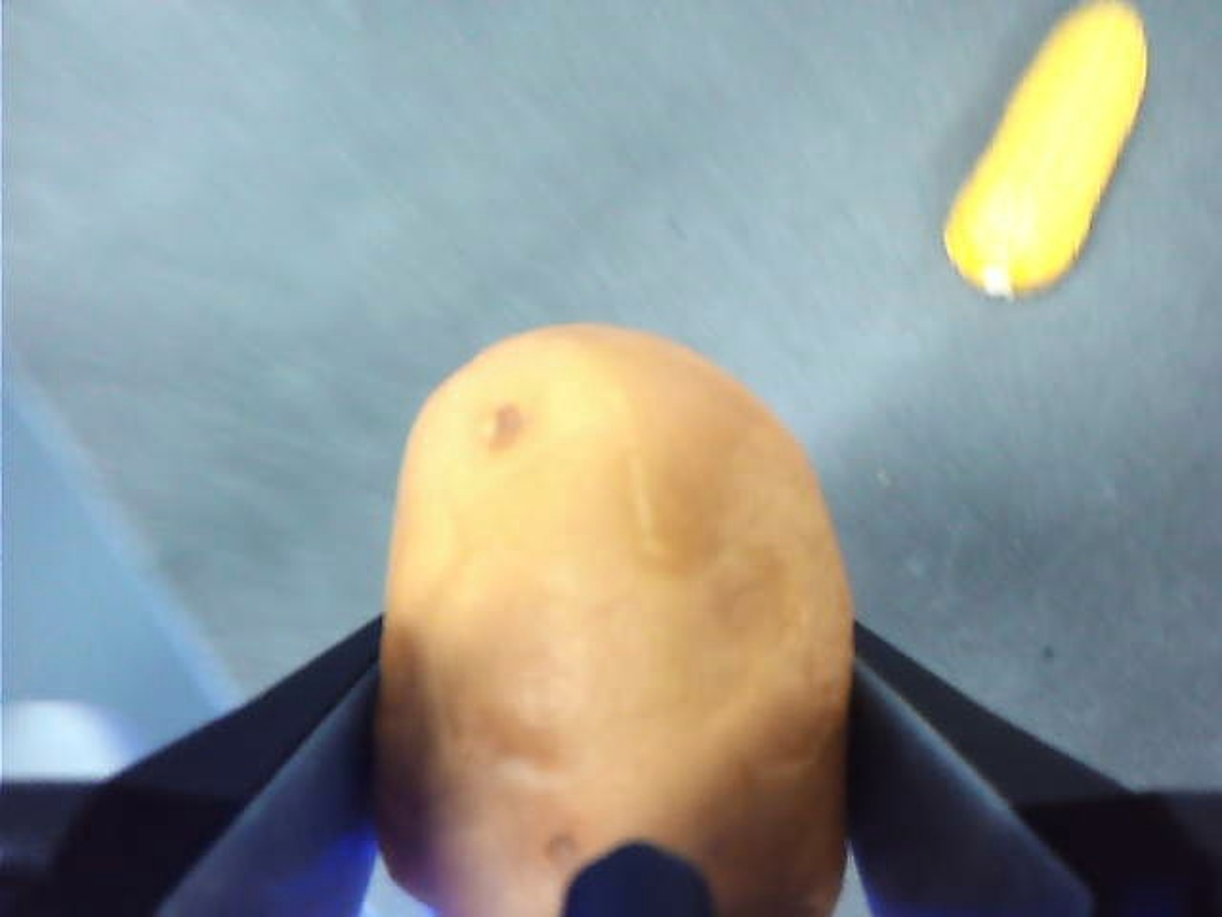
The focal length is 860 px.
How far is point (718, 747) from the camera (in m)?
0.083
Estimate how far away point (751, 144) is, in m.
0.367
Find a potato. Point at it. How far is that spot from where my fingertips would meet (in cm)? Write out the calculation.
Where the fingertips would meet: pixel (625, 621), depth ≈ 13.4 cm
Potato: pixel (617, 639), depth ≈ 8.2 cm
Forward = object depth - fingertip depth = 8.2 - 13.4 = -5.2 cm
Right of the fingertips ≈ -0.1 cm
Down from the fingertips ≈ -0.8 cm
Total distance = sqrt(forward^2 + right^2 + down^2) = sqrt((-5.2)^2 + (-0.1)^2 + (-0.8)^2) = 5.3 cm
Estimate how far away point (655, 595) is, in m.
0.083
